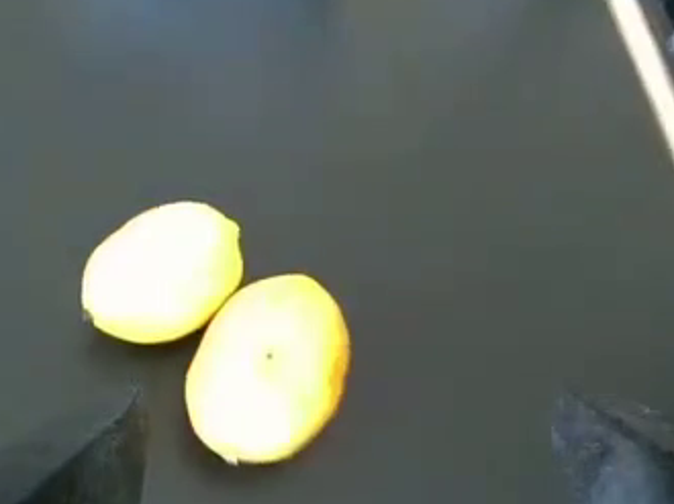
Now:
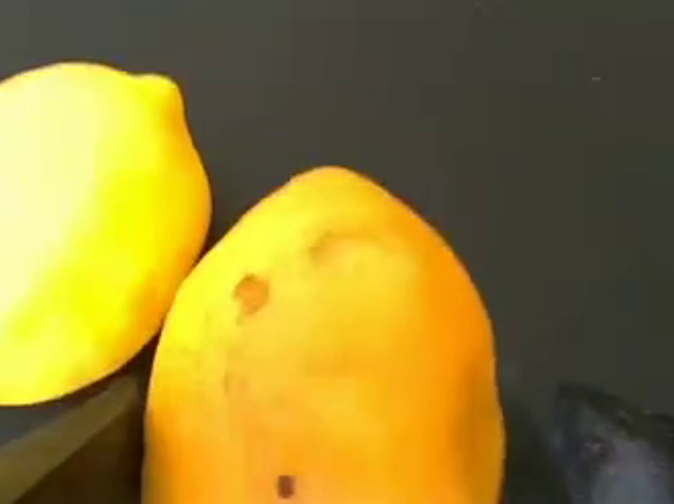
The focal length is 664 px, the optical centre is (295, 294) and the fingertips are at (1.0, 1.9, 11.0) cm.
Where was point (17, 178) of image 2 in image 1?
[167, 243]
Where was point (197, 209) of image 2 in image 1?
[233, 279]
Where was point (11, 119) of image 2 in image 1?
[166, 220]
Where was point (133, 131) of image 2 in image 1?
[217, 239]
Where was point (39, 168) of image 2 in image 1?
[177, 241]
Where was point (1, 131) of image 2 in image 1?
[158, 226]
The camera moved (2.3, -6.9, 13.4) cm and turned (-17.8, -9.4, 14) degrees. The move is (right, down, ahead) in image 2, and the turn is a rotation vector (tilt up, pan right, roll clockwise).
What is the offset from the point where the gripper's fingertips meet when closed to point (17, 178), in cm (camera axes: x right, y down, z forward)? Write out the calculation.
Match in image 1: (167, 243)
Lens distortion: small
Without the rotation = (167, 243) rotated by (17.8, 9.4, -14) degrees = (237, 50)
Disparity in x = 237 - 17 = 220 px
Pixels from centre = 237 - 295 = -58 px
Depth = (focal length · move right - pixels from centre · move ahead) / disparity = (664 · 2.3 - (-58) · 13.4) / 220 = (1527.2 - (-777.2)) / 220 = 2304.4 / 220 = 10.5 cm
Right of the camera = (x - centre x) · depth / focal length = (17 - 295) · 10.5 / 664 = -4.4 cm
Down from the camera = (y - centre y) · depth / focal length = (178 - 294) · 10.5 / 664 = -1.8 cm
From the fingertips = (right, down, depth) - fingertips = (-4.4, -1.8, 10.5) - (1.0, 1.9, 11.0) = (-5.4, -3.7, -0.5) cm
Between the fingers? no
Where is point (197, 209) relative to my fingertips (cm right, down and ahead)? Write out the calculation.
Match in image 1: (233, 279)
Lens distortion: small
Without the rotation = (233, 279) rotated by (17.8, 9.4, -14) degrees = (313, 69)
Disparity in y = 69 - 209 = -140 px
Pixels from centre = 69 - 294 = -225 px
Depth = (focal length · move down - pixels from centre · move ahead) / disparity = (664 · (-6.9) - (-225) · 13.4) / (-140) = (-4581.6 - (-3015)) / (-140) = -1566.6 / (-140) = 11.2 cm
Right of the camera = (x - centre x) · depth / focal length = (197 - 295) · 11.2 / 664 = -1.7 cm
Down from the camera = (y - centre y) · depth / focal length = (209 - 294) · 11.2 / 664 = -1.4 cm
From the fingertips = (right, down, depth) - fingertips = (-1.7, -1.4, 11.2) - (1.0, 1.9, 11.0) = (-2.7, -3.3, 0.2) cm
Between the fingers? no
